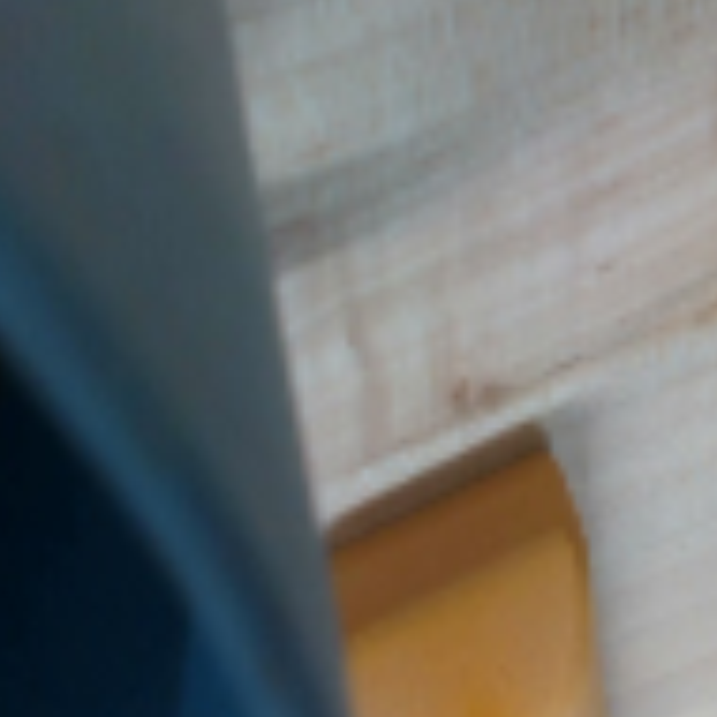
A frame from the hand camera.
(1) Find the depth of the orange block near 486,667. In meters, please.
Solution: About 0.150 m
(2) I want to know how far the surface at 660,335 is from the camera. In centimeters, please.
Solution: About 14.6 cm
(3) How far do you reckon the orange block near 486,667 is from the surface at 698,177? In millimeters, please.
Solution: About 65 mm
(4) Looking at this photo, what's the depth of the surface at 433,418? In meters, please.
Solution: About 0.145 m
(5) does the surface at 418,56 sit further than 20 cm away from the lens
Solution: No
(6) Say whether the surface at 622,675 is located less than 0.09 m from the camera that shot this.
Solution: No
